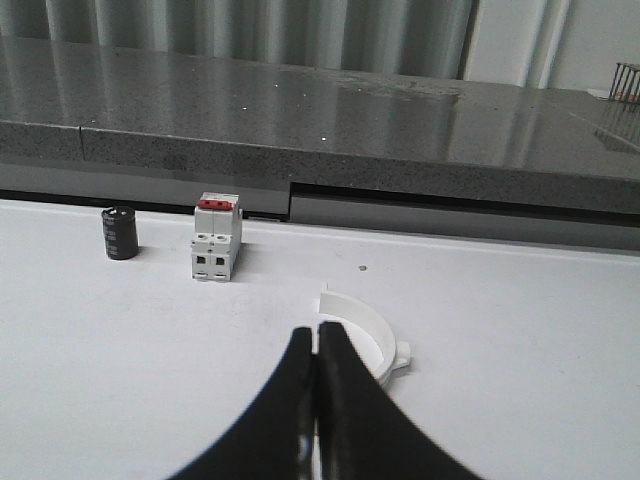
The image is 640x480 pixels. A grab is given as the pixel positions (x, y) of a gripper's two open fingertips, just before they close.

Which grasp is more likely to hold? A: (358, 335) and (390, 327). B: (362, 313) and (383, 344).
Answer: A

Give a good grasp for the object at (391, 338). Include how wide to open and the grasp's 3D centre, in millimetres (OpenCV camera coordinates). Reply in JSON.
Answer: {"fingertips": [[350, 337], [399, 328]], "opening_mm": 46, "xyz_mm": [49, 87, 413]}

